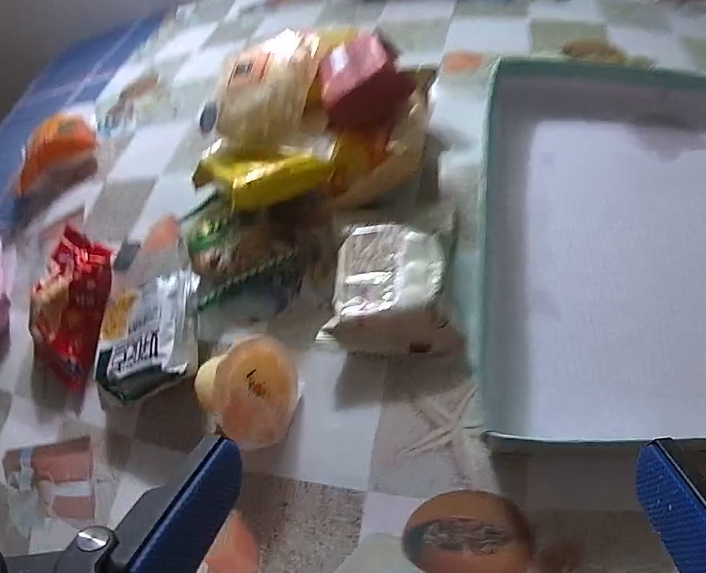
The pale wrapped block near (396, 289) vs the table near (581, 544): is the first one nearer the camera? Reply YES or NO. NO
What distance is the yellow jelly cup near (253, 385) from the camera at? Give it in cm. 19.9 cm
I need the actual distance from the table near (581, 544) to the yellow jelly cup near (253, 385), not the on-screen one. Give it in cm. 15.2 cm
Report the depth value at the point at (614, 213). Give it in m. 0.223 m
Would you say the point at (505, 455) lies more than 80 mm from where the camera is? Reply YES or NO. YES
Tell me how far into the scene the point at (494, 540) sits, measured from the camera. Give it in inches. 6.5 in
